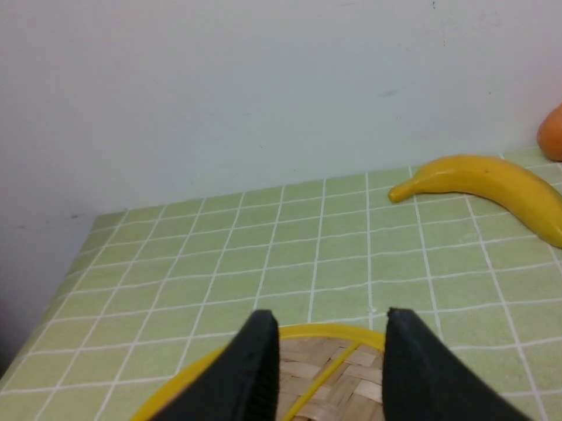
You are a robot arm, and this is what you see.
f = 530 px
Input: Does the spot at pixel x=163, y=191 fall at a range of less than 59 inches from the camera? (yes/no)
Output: yes
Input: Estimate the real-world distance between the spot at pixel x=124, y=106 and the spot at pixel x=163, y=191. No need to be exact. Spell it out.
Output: four inches
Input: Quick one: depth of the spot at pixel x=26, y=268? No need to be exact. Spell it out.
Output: twenty-eight inches
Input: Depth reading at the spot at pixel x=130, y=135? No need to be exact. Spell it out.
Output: twenty-three inches
